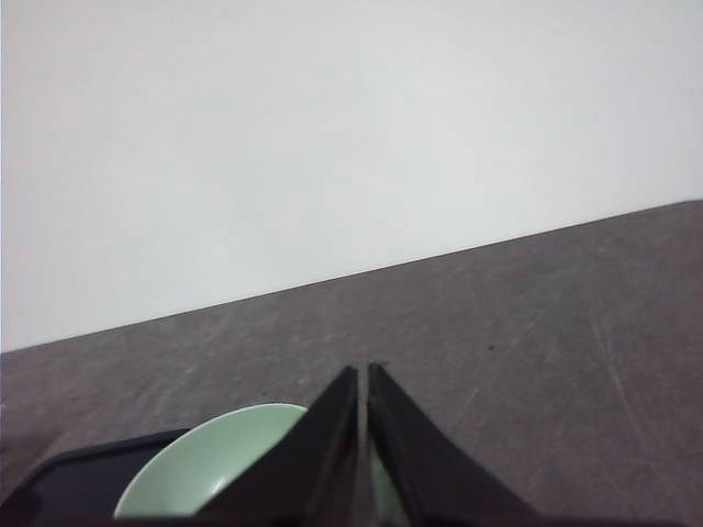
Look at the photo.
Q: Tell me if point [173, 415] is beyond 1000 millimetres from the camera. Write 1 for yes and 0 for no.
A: 0
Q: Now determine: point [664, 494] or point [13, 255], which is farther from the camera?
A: Point [13, 255].
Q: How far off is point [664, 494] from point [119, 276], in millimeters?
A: ~744 millimetres.
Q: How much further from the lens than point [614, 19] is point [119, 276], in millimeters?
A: ~138 millimetres.
